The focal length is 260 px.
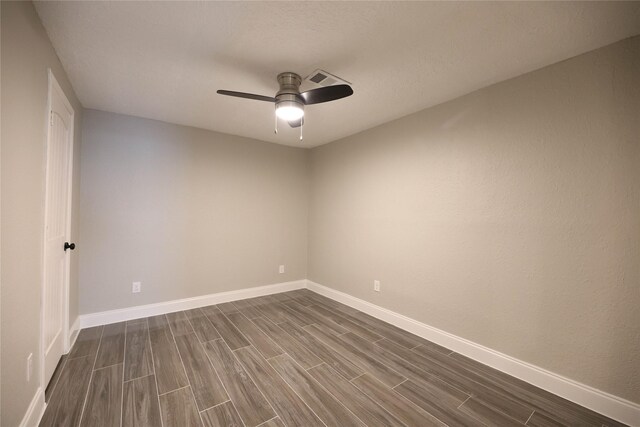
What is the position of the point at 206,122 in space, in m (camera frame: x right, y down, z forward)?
(-1.42, -1.13, 3.21)

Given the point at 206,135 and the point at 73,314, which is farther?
the point at 206,135

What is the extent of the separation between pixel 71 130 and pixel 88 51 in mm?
921

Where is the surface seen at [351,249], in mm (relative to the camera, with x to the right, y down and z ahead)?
(443, 506, 3619)

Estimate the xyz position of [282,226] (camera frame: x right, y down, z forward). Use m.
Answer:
(-0.61, 0.21, 4.20)

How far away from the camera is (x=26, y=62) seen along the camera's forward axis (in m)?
1.36

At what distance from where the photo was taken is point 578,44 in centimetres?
168

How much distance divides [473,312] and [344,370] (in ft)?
4.15

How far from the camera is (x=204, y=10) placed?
143cm

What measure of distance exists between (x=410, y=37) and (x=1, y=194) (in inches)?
90.2

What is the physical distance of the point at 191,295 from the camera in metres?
3.38

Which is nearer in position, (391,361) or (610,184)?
(610,184)

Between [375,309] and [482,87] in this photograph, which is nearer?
[482,87]

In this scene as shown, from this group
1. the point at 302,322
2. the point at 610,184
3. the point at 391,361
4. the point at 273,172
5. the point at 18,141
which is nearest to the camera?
the point at 18,141

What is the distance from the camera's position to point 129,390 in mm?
1819

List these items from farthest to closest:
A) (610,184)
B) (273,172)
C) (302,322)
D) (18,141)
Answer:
(273,172) > (302,322) > (610,184) > (18,141)

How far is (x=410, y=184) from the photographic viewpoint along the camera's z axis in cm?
287

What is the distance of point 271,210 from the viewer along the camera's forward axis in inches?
161

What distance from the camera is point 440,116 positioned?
8.51ft

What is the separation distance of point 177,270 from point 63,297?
1.11 meters

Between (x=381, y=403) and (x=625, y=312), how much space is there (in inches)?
65.0

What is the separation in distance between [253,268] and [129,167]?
2.04 m

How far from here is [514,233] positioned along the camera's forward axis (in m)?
2.09
